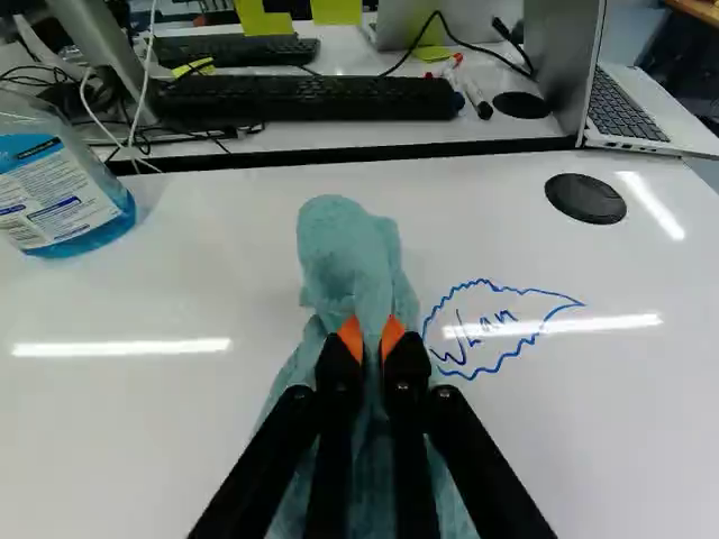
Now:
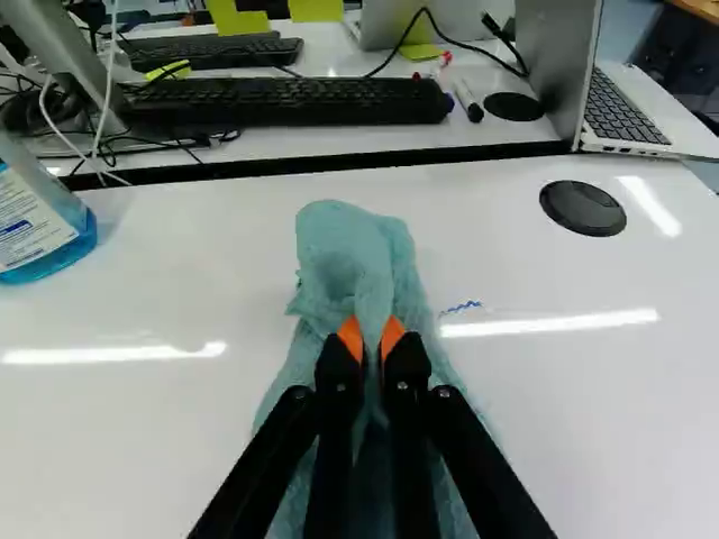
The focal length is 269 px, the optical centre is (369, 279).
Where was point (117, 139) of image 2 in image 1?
[150, 130]
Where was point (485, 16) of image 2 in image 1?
[495, 20]
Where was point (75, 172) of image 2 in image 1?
[111, 159]
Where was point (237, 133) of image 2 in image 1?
[262, 126]
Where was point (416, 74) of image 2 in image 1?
[428, 74]
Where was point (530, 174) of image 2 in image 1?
[536, 168]
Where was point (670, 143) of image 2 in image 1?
[669, 140]
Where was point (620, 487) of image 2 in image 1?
[616, 438]
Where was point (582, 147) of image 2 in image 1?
[585, 143]
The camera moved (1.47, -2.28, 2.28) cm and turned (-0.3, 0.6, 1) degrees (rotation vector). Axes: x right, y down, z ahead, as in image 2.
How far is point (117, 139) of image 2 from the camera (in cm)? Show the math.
In image 1: (150, 130)
Lens distortion: too large to triangulate
Depth by eye: about 34.2 cm
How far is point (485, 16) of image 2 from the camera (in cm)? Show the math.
In image 1: (495, 20)
Lens distortion: too large to triangulate
Depth by eye: about 37.1 cm
